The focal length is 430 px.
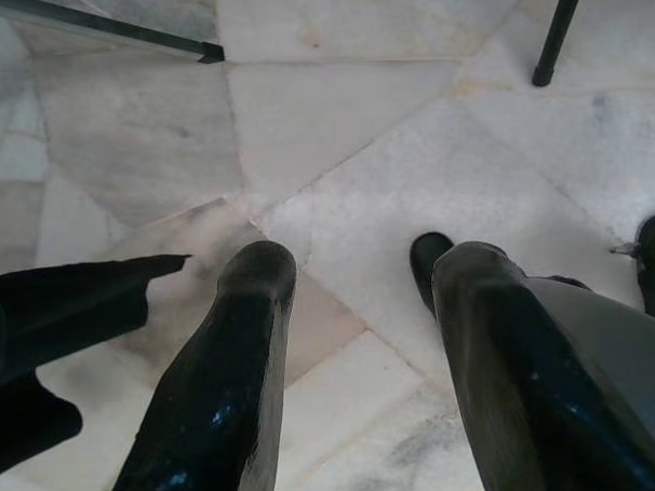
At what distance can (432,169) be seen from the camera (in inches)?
23.31

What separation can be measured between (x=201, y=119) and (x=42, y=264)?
0.346 meters

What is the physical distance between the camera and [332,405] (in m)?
0.626

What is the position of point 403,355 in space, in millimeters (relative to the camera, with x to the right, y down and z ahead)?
(107, 155, 606)

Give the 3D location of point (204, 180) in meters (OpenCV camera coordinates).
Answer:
(-0.179, -0.094, 0.637)

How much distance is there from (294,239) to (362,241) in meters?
0.097

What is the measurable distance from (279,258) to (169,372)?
0.037m

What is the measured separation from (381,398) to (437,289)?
1.820ft

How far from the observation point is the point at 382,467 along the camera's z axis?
2.035 feet

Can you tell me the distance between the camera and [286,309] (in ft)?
0.287

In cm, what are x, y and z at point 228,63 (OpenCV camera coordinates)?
(-14.1, -26.1, 62.3)

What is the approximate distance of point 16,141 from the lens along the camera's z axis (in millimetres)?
682

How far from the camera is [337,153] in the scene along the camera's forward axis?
60.8 centimetres

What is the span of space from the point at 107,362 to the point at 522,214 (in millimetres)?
655

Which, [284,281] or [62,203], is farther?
[62,203]

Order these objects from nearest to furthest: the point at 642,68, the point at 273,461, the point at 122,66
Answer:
1. the point at 273,461
2. the point at 642,68
3. the point at 122,66

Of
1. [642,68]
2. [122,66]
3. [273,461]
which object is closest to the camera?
[273,461]

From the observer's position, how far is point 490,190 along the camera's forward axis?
1.915 feet

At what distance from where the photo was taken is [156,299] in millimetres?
657

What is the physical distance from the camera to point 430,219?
1.952 feet

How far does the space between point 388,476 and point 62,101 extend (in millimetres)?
744

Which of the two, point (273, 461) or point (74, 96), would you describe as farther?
point (74, 96)
